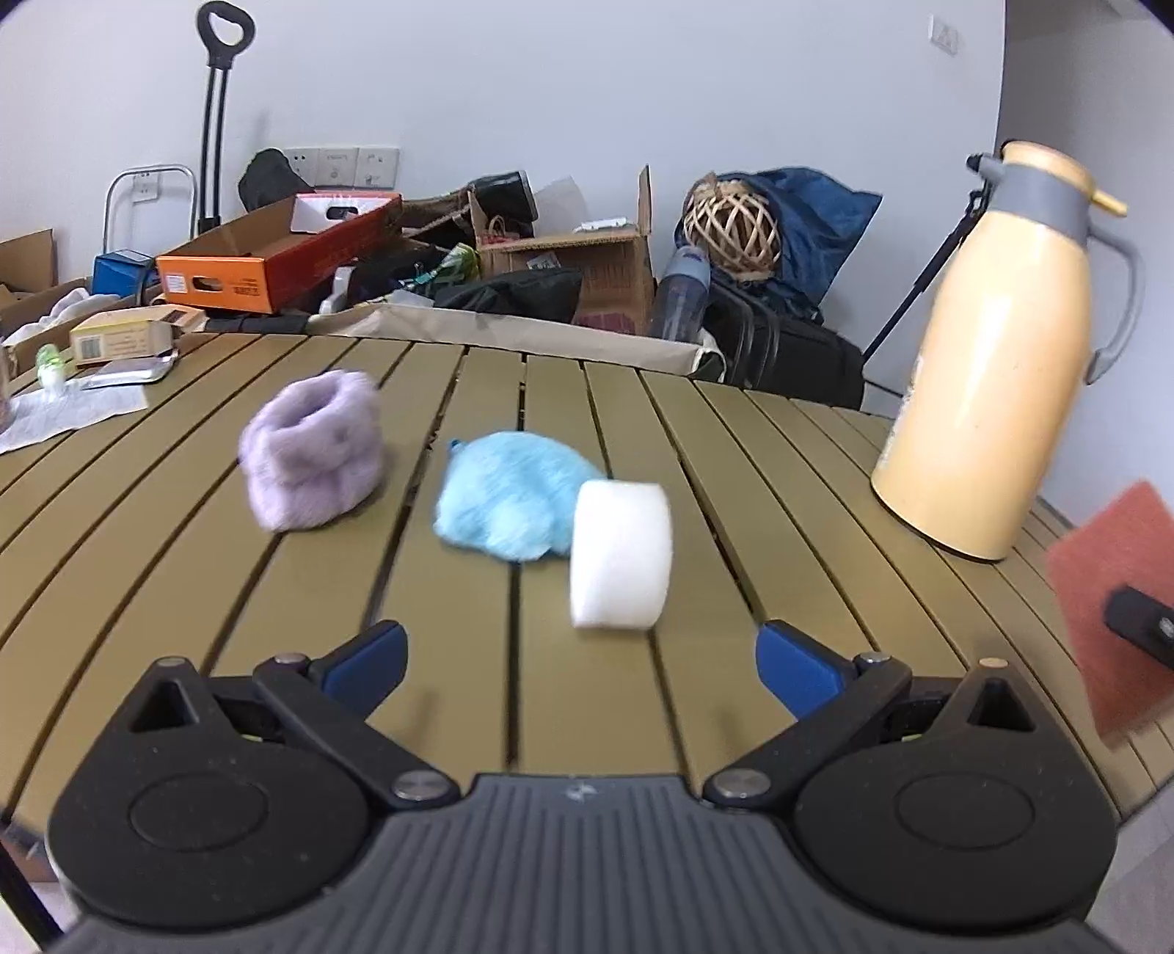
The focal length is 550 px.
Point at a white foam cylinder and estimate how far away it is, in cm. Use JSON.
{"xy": [622, 566], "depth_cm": 20.5}
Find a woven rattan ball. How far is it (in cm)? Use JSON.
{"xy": [731, 224], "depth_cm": 88.8}
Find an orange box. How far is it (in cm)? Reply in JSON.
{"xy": [272, 261], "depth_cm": 52.4}
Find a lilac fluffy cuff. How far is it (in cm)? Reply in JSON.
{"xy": [316, 452], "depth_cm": 23.9}
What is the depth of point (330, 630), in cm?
20.1
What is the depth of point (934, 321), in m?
0.34
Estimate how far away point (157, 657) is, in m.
0.16
